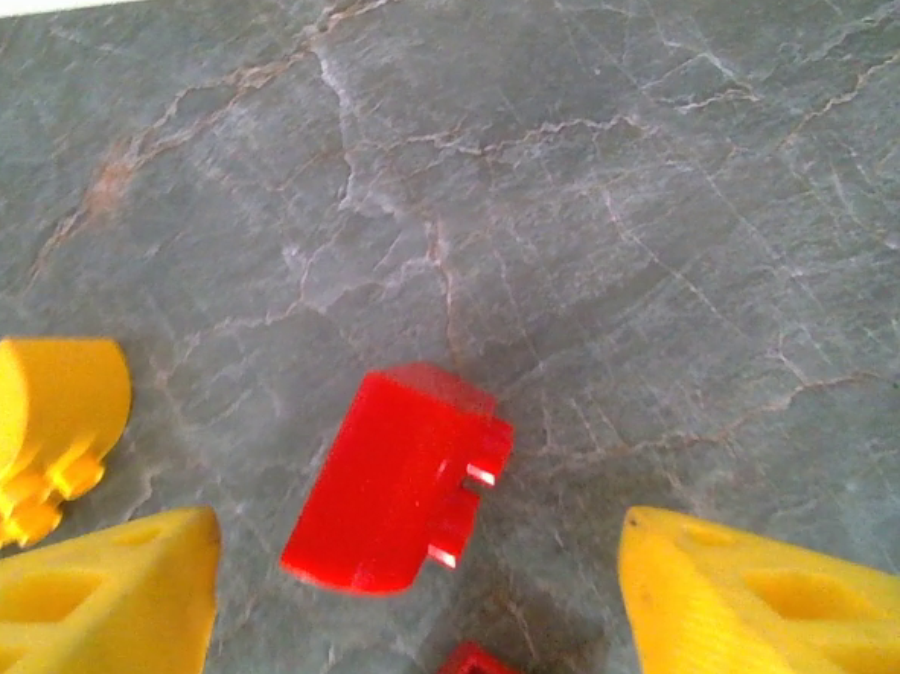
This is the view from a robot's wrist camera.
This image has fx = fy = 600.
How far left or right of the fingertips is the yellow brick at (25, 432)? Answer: 0.076m left.
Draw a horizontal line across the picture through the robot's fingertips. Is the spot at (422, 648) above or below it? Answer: Below.
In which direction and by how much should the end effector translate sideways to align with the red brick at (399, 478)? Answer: 0.003m left.
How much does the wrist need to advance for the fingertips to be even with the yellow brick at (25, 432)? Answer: 0.023m.
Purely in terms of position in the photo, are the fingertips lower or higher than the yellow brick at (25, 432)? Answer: Lower.
